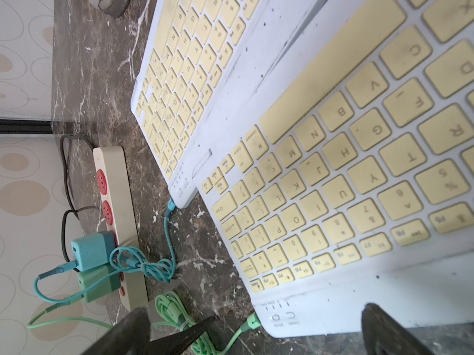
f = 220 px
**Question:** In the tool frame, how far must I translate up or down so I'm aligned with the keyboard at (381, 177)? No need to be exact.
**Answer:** 5cm up

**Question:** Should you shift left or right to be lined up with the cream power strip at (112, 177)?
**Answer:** left

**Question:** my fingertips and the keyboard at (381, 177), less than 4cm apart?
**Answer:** no

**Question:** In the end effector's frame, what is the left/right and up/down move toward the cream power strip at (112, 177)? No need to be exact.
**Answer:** 21cm to the left, then 4cm down

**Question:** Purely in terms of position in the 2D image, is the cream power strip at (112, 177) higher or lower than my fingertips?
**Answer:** higher

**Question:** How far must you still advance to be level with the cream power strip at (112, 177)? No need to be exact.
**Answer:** 23cm

